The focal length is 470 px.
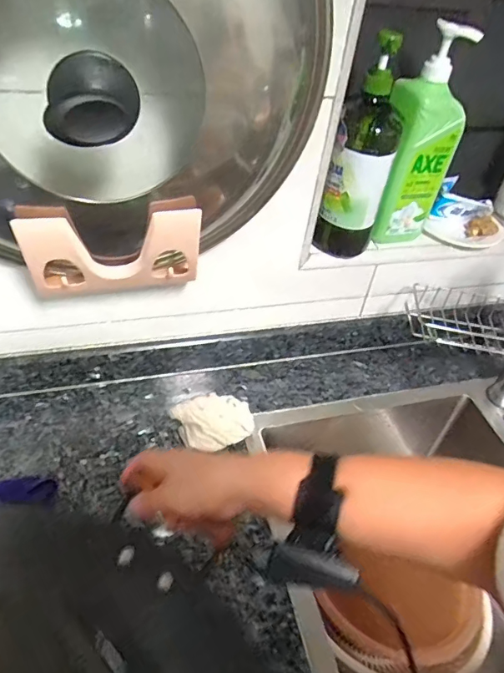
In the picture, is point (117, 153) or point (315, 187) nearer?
point (117, 153)

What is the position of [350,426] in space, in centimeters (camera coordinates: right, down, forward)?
(15.5, 14.1, 74.2)

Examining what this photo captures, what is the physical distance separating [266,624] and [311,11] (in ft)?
2.054

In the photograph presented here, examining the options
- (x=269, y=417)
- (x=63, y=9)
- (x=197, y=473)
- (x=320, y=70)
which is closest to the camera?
(x=197, y=473)

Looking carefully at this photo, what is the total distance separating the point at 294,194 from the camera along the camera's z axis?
25.19 inches

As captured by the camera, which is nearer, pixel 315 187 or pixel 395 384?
pixel 315 187

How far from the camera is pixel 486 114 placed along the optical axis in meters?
0.903

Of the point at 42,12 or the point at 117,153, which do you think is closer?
the point at 42,12

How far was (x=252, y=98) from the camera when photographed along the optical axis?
48.7 cm

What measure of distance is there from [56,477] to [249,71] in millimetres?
528

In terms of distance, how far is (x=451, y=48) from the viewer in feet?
1.958

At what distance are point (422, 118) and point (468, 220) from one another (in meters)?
0.268

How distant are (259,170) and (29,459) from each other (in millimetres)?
471

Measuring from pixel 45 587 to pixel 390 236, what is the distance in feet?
2.084

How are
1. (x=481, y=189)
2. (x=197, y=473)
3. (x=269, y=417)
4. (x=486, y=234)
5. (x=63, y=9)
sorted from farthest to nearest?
(x=481, y=189), (x=486, y=234), (x=269, y=417), (x=63, y=9), (x=197, y=473)

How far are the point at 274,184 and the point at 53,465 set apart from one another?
1.499 feet

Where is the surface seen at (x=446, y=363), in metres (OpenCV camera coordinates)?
(0.344, 0.048, 0.835)

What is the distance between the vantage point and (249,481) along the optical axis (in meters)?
0.371

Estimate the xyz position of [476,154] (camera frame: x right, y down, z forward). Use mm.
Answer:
(428, -345, 901)

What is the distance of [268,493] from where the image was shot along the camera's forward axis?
0.370 metres

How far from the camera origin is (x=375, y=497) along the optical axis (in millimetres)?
353

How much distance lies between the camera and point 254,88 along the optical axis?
0.479 m

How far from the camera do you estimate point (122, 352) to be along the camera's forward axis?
70.4 cm
